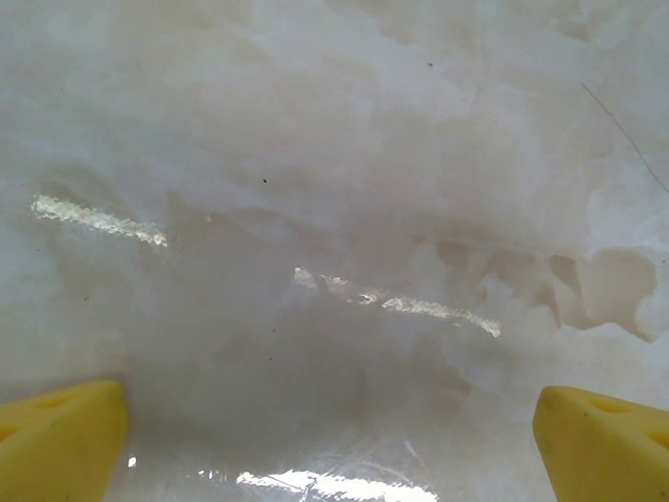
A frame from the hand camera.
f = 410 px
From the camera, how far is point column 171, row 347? 9.9 centimeters
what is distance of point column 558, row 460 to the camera 8.6 centimeters
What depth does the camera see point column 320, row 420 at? 10.7 centimeters
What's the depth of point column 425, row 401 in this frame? 11.3 centimeters
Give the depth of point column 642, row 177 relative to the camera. 12.6 centimeters
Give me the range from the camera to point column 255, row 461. 10.4 centimeters
